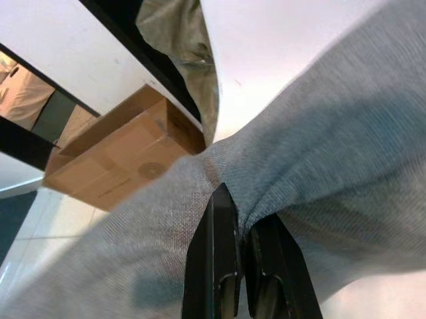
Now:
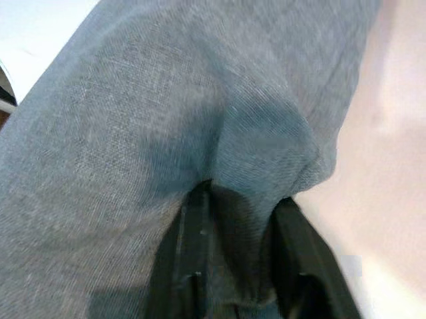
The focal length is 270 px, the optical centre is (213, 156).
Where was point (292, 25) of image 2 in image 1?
out of view
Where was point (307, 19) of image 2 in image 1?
out of view
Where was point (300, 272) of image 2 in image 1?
on the gripper
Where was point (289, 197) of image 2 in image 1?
on the gripper
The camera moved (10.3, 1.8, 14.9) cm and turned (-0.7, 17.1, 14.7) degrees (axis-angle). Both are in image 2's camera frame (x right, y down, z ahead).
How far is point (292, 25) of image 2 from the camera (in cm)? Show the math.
In image 1: out of view, so can't triangulate
Estimated depth ≈ 10.3 cm
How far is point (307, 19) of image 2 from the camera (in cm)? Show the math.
In image 1: out of view, so can't triangulate
Estimated depth ≈ 10.4 cm
